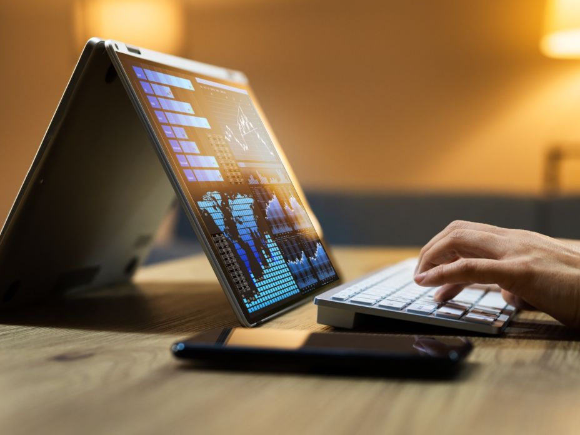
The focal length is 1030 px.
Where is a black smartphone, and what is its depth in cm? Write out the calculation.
Pixel: (322, 352)
Edges: (172, 348), (467, 355)
Size in pixels = √((467 - 172)² + (355 - 348)²) = 295 px
True size ≈ 14.2 cm
Distance from the camera = focal length × true size / size in pixels = 1030 × 14.2 / 295 = 49.6 cm
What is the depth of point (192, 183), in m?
0.59
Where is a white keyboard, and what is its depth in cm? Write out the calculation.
Pixel: (411, 303)
Edges: (315, 297), (515, 310)
Size in pixels = √((515 - 315)² + (310 - 297)²) = 200 px
True size ≈ 11.7 cm
Distance from the camera = focal length × true size / size in pixels = 1030 × 11.7 / 200 = 60.3 cm
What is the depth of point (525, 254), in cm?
57.5
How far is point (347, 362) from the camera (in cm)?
48.6
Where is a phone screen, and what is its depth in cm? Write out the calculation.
Pixel: (325, 344)
Edges: (174, 344), (469, 348)
Size in pixels = √((469 - 174)² + (348 - 344)²) = 295 px
True size ≈ 14.5 cm
Distance from the camera = focal length × true size / size in pixels = 1030 × 14.5 / 295 = 50.6 cm
